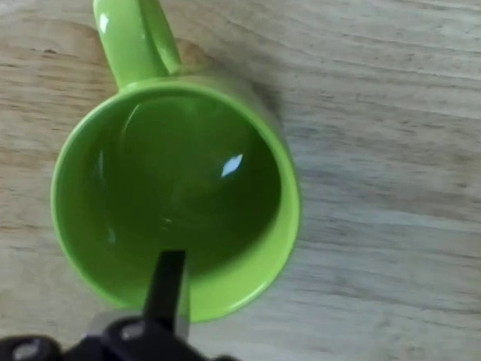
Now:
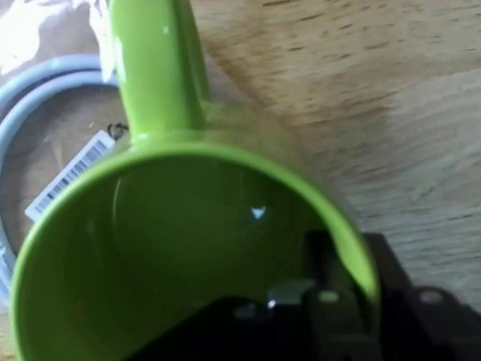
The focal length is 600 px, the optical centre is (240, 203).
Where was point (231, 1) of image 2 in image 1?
out of view
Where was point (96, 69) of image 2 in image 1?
out of view
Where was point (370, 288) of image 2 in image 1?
on the gripper
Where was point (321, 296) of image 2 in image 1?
on the gripper
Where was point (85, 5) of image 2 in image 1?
out of view
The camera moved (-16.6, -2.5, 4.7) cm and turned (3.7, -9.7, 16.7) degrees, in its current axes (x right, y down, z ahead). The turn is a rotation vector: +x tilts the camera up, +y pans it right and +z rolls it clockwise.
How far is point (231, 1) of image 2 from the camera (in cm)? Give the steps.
Same point in image 1: out of view, so can't triangulate
Depth ≈ 24.0 cm
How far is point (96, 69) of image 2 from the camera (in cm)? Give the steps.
Same point in image 1: out of view, so can't triangulate
Depth ≈ 24.2 cm
